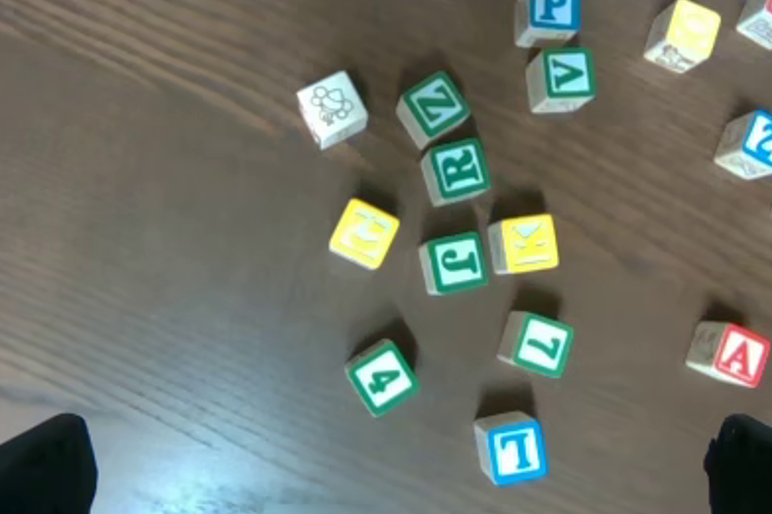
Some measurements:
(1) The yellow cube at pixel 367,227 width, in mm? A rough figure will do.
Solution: 30 millimetres
